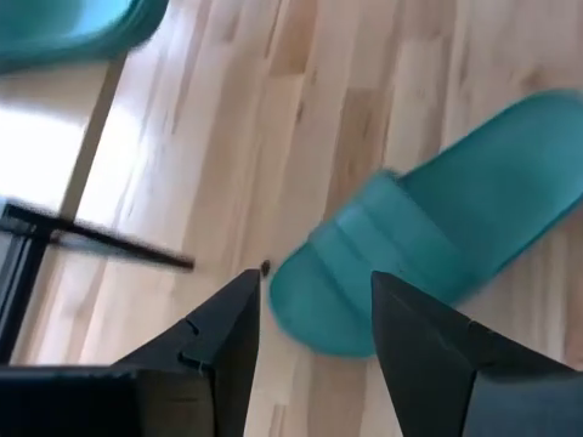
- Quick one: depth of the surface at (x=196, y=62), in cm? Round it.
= 45
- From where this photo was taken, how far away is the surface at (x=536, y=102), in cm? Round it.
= 29
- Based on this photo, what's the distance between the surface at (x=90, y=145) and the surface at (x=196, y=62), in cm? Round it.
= 23
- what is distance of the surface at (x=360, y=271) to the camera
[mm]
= 269
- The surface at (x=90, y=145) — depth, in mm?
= 257
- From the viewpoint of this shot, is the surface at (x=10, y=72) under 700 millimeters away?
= Yes.
